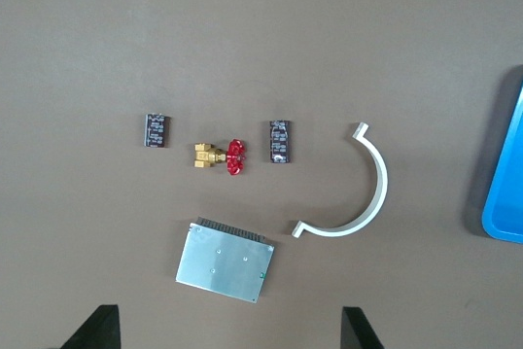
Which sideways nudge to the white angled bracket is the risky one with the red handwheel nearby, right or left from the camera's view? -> left
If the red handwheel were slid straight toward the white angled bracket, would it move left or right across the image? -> right
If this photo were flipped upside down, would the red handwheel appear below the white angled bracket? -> yes
